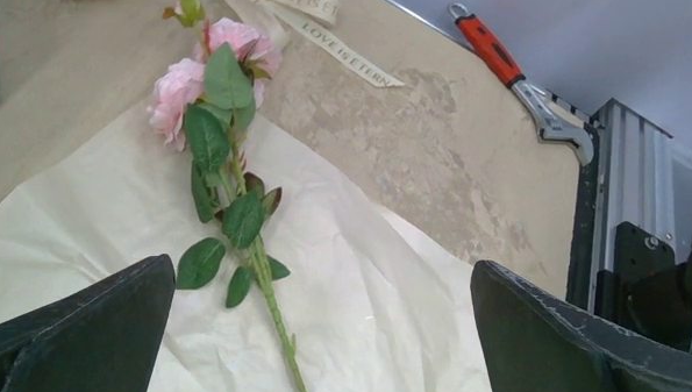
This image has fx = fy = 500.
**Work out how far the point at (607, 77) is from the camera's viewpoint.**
About 25.1 in from the camera.

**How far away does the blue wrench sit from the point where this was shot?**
I can't answer that: there isn't a blue wrench in the photo.

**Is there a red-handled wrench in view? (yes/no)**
yes

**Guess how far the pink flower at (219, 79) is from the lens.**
Looks like 14.5 in.

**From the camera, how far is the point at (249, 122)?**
Its depth is about 15.6 in.

